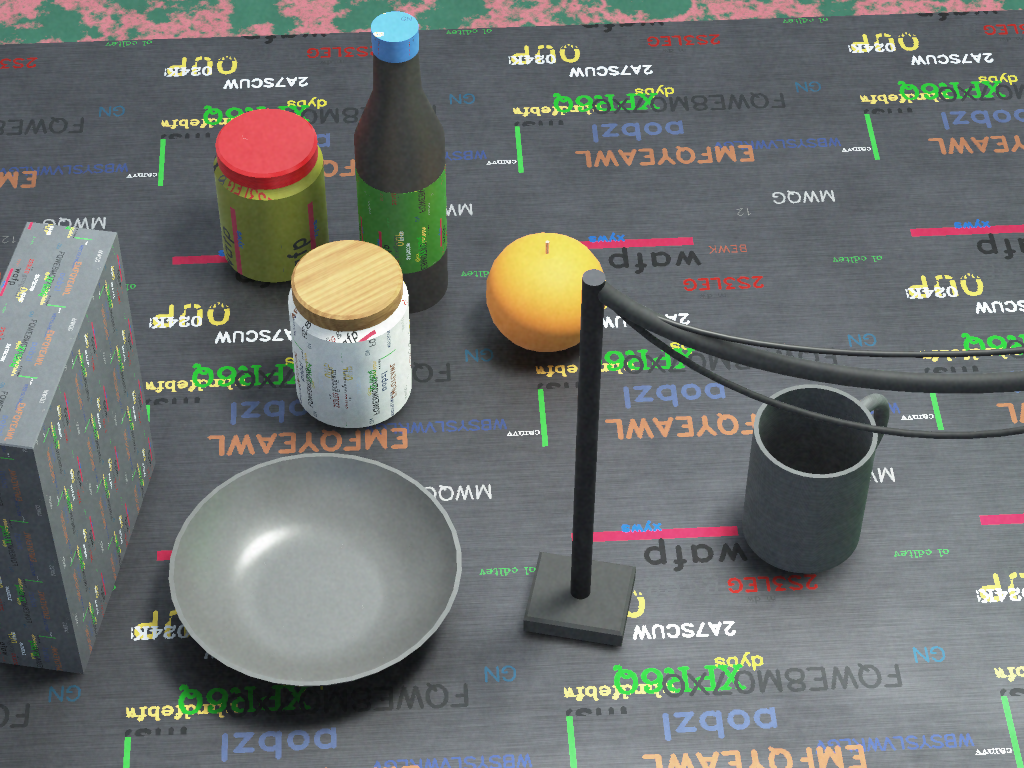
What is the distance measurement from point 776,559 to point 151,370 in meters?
0.44

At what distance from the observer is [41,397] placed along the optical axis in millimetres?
1311

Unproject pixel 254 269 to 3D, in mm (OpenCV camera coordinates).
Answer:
(-179, -80, 1653)

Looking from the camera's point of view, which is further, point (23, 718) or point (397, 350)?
point (397, 350)

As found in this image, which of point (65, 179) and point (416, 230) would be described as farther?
point (65, 179)

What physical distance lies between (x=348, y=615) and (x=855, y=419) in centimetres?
33.8

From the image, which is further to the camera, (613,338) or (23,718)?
(613,338)

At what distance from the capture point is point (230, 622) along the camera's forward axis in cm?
146.2

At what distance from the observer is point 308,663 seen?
144.5 centimetres

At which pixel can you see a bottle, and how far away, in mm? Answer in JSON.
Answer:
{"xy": [403, 164], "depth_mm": 1545}

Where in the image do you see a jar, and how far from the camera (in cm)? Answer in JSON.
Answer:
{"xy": [270, 193], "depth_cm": 160.1}

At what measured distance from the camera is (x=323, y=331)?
1511 millimetres

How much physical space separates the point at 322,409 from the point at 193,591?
16.7 centimetres

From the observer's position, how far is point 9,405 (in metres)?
1.31

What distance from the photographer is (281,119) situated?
5.333ft

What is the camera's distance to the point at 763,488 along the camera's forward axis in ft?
4.80

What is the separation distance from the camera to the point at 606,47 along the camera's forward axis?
1.84m

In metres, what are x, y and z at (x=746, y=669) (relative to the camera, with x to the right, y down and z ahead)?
(0.143, 0.174, 1.450)

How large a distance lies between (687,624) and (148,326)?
17.29 inches
